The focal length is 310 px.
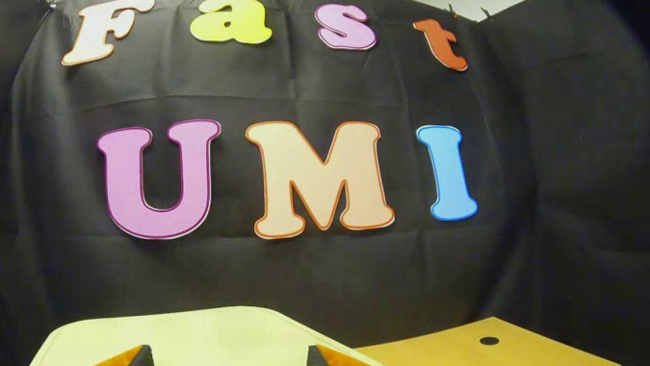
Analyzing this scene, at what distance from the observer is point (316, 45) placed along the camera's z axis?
0.795 meters

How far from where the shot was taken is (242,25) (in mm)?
753

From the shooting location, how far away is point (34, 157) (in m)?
0.506

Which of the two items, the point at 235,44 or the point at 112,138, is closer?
the point at 112,138

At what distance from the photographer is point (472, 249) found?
80.6 centimetres

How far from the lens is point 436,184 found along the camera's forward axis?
2.622 feet

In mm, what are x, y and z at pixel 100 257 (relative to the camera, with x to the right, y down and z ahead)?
(-485, 181, 526)

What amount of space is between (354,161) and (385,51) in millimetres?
433

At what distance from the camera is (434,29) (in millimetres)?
969

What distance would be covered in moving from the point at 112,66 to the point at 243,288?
0.713m

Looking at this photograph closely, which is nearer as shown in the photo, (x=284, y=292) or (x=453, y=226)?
(x=284, y=292)

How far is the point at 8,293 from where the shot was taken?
414mm

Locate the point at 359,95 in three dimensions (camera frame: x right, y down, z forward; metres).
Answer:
(0.102, -0.258, 0.788)

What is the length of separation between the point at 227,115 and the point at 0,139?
0.640 metres

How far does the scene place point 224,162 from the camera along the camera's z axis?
0.644 metres

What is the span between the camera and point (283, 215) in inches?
25.92

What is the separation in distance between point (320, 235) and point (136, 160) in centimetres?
45.3

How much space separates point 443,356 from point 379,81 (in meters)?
0.800

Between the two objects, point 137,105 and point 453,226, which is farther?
point 453,226

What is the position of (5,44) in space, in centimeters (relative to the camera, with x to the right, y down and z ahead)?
(-81.7, -51.6, 42.5)

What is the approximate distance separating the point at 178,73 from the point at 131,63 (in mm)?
141
